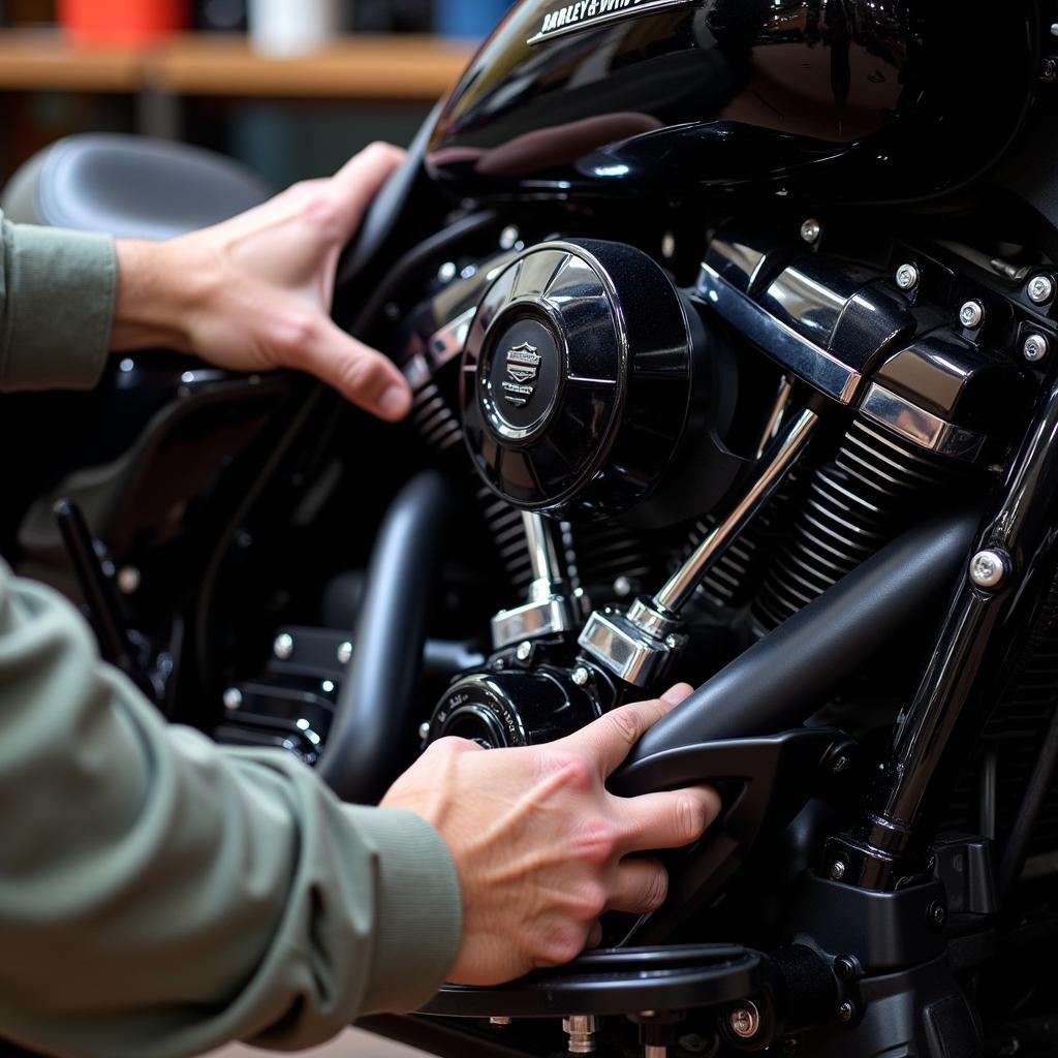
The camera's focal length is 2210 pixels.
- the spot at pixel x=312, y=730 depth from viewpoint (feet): 4.7
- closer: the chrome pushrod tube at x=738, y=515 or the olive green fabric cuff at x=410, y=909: olive green fabric cuff
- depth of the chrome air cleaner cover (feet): 3.9
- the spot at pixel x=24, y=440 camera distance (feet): 5.2
